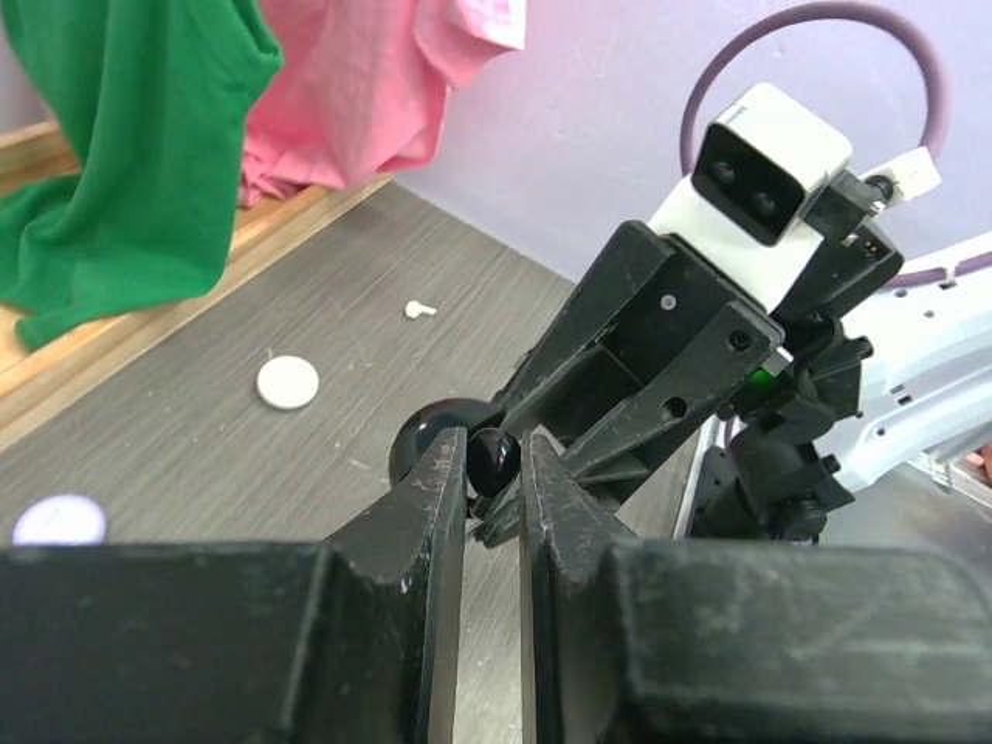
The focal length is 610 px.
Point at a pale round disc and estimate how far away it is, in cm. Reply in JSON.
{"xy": [287, 383], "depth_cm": 51.1}
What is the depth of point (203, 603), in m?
0.032
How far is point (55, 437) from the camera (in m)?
0.432
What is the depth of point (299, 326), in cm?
57.4
